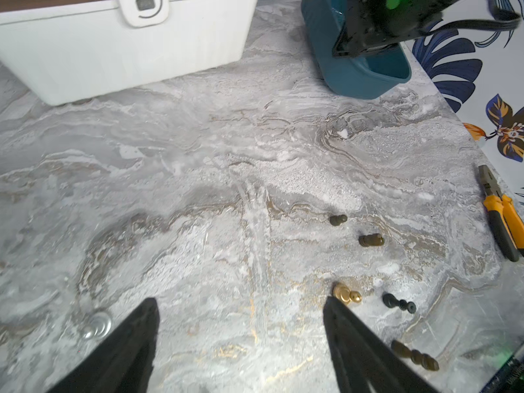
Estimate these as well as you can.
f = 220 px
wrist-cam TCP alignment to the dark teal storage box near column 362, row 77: Right by 19cm, then up by 7cm.
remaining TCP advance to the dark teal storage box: 32cm.
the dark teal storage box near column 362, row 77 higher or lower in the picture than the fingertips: Higher.
